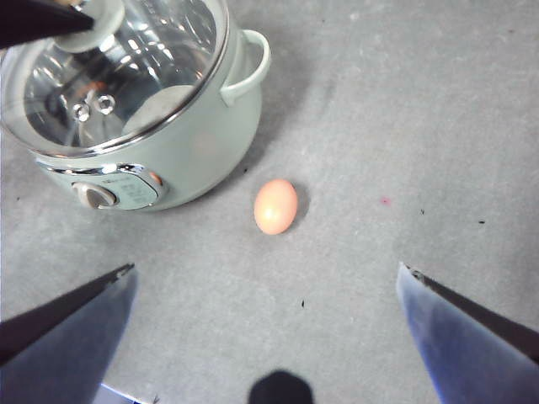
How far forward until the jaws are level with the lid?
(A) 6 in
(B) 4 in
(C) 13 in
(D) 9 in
C

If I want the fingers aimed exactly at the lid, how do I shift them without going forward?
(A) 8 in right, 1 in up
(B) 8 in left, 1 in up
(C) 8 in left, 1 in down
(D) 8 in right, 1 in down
B

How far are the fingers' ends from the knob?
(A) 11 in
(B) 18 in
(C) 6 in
A

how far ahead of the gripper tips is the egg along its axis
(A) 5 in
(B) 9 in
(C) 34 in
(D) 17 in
B

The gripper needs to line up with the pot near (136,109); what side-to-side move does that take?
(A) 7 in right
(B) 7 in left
B

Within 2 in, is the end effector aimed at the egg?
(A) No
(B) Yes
A

